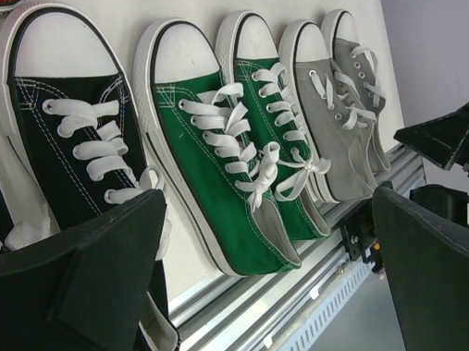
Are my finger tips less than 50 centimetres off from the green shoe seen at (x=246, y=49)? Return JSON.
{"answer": true}
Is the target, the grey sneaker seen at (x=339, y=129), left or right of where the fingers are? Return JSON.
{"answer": "right"}
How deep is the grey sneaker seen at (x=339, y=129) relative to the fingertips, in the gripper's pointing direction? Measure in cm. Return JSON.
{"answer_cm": 24.2}
